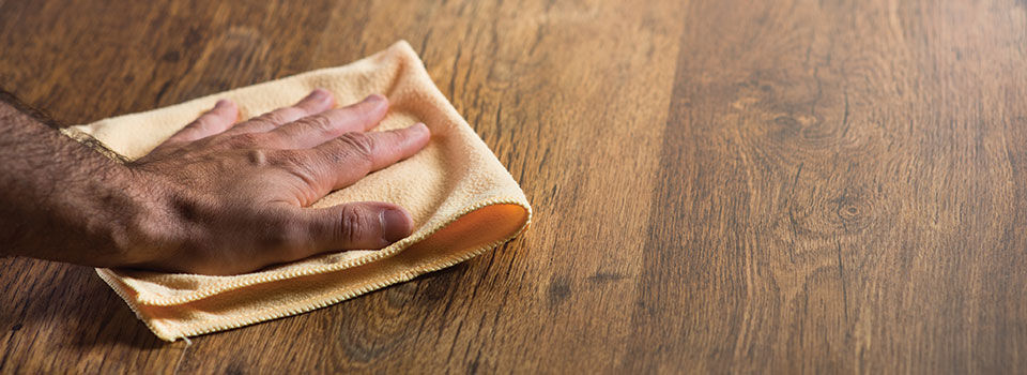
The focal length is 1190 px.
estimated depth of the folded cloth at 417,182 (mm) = 713
